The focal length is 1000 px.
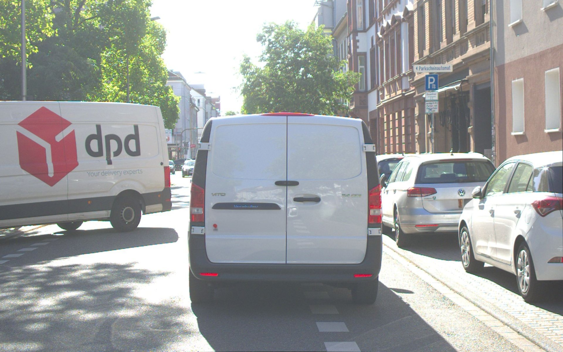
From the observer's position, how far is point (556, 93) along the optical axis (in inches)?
914

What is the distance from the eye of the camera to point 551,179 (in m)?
9.94

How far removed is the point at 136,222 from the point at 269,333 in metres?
11.5

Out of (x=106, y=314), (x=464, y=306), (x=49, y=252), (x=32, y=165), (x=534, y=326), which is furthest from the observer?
(x=32, y=165)

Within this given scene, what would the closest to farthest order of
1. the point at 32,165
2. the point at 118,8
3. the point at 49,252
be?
the point at 49,252, the point at 32,165, the point at 118,8

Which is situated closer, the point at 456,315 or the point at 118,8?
the point at 456,315

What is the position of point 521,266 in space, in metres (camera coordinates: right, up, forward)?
(2.48, -0.96, 10.32)

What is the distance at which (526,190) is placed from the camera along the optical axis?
1075 cm

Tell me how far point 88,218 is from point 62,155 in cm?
132

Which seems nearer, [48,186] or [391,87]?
[48,186]

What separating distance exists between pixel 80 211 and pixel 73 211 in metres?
0.13

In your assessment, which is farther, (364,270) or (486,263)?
(486,263)

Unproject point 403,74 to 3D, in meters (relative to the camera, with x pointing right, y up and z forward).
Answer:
(5.79, 4.54, 46.85)

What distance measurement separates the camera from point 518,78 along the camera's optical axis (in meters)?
26.4

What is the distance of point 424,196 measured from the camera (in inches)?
605

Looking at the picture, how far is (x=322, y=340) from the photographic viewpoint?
27.5 feet

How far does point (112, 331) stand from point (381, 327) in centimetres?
237

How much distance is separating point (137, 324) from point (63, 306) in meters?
1.48

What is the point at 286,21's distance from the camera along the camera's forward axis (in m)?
48.9

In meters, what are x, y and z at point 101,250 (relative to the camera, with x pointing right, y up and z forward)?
(-2.87, -1.26, 16.20)

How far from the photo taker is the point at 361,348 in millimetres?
7961

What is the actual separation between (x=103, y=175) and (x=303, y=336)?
36.7 feet

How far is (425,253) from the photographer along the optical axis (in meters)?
15.3
